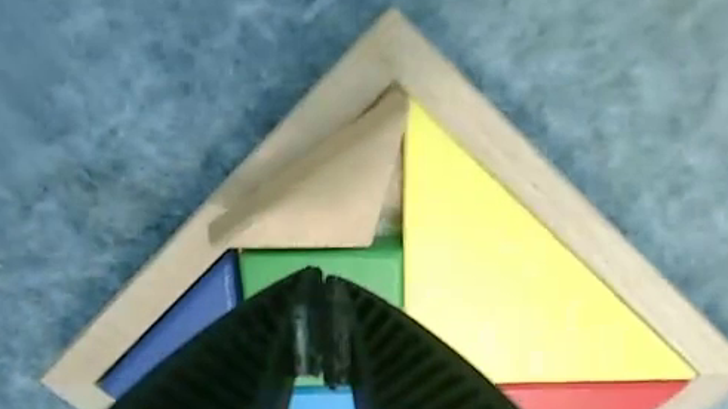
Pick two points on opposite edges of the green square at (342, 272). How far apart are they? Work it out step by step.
Physical size ≈ 3.6 cm
Edges: (240, 272), (402, 272)
Size in pixels = 402 - 240 = 162 px
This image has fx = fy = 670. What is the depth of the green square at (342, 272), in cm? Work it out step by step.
Depth = focal length * physical size / size in pixels = 670 * 3.6 / 162 = 14.9 cm
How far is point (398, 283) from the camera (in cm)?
14.8
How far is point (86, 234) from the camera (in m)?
0.154
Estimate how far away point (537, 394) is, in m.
0.158
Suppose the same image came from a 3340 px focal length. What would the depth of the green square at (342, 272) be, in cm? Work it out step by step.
Depth = focal length * physical size / size in pixels = 3340 * 3.6 / 162 = 74.2 cm
